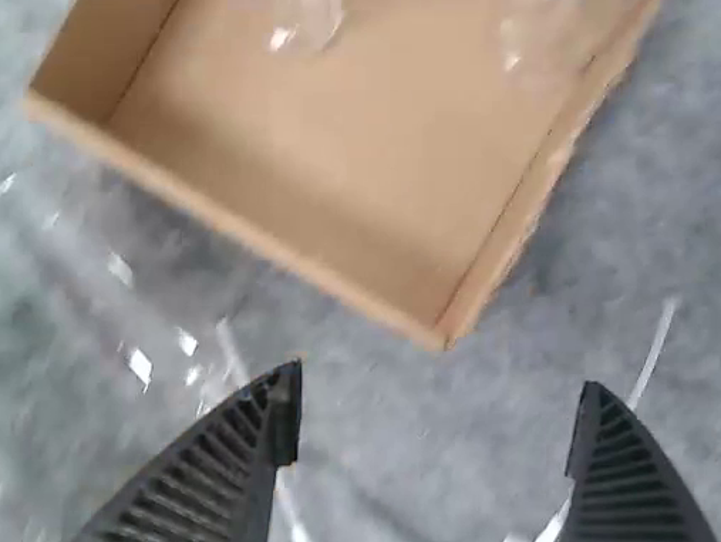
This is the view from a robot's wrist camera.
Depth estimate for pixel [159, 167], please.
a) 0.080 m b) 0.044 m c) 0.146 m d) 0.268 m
d) 0.268 m
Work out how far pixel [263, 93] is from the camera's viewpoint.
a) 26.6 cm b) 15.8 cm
a) 26.6 cm
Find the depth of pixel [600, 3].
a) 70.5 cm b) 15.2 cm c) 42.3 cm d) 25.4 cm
d) 25.4 cm
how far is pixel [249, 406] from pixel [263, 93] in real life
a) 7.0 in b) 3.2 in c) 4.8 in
a) 7.0 in
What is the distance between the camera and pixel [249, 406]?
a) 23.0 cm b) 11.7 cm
b) 11.7 cm
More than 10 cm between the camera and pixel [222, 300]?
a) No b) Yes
b) Yes
